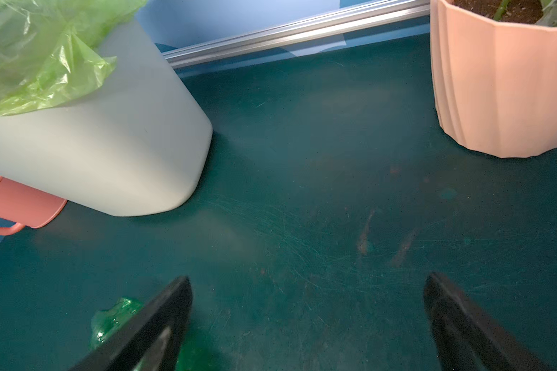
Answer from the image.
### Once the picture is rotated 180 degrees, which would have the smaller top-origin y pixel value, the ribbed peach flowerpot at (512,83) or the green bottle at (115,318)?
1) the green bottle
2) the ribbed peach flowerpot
1

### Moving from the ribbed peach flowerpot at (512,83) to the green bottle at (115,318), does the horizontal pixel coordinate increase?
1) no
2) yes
1

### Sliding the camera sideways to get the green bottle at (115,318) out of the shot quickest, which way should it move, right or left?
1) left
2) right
2

